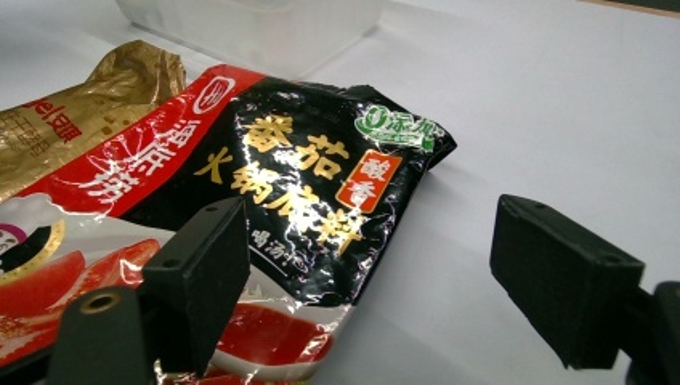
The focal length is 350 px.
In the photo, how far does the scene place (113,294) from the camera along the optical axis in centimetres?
6.1

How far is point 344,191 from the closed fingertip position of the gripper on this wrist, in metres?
0.028

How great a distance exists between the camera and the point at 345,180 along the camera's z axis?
14.2cm

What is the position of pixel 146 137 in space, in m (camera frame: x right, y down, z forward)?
(-0.092, -0.026, 0.166)

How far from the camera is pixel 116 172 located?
15.0 centimetres

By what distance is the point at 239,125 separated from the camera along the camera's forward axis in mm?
158

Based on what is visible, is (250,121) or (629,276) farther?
(250,121)

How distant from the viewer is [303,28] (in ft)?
0.722

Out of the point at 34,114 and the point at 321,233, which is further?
the point at 34,114

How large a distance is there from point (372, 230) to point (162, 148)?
4.17 inches

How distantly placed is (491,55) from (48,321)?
298 millimetres

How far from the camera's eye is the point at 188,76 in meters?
0.260

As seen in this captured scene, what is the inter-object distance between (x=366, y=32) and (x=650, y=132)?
0.208 metres

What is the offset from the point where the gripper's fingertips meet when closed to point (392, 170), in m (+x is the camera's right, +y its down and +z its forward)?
(0.013, -0.015, 0.033)

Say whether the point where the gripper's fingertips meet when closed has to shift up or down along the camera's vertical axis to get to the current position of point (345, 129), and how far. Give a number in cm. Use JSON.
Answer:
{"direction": "up", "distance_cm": 3.5}

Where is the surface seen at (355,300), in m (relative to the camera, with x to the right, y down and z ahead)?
(0.005, 0.035, 0.112)

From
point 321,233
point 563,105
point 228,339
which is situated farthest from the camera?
point 563,105

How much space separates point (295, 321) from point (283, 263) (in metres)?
0.021

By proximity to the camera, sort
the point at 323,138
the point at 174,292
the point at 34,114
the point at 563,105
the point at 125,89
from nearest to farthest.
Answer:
1. the point at 174,292
2. the point at 323,138
3. the point at 34,114
4. the point at 125,89
5. the point at 563,105

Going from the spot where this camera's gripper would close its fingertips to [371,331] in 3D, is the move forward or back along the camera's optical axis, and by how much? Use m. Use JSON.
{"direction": "forward", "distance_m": 0.019}

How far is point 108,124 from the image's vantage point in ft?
0.587

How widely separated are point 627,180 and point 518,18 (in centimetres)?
19.9

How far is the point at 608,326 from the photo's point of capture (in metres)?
0.065

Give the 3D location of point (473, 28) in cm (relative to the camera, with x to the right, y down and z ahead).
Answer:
(11.6, -14.2, 29.9)

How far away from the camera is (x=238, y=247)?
8.6 cm

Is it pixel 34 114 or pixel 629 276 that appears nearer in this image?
pixel 629 276

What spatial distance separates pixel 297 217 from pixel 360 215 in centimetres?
2.4
